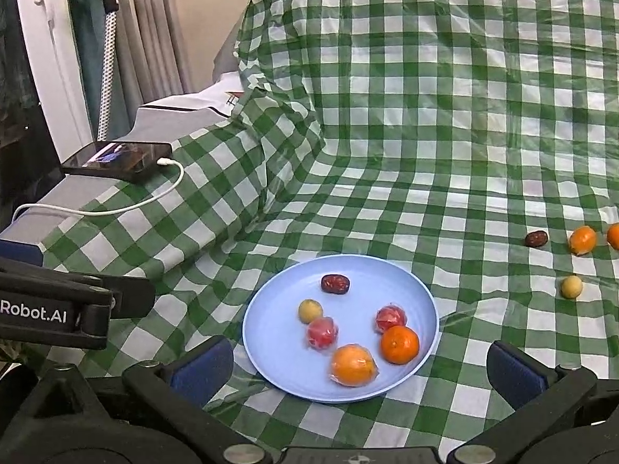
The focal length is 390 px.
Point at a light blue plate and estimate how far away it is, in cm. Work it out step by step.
Location: (280, 369)
Opposite edges: (244, 347), (436, 310)
Apparent size = √((436 − 244)² + (347 − 310)²) = 196 px
Real size ≈ 19.4 cm
Distance = focal length × real size / apparent size = 390 × 19.4 / 196 = 38.6 cm
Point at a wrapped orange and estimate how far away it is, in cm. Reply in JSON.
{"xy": [353, 365], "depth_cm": 33.2}
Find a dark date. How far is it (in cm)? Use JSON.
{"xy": [335, 284], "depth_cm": 43.6}
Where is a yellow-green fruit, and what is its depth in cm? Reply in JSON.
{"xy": [571, 285], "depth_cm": 40.5}
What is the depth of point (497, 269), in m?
0.462
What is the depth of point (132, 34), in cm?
70.0
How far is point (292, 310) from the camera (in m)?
0.420
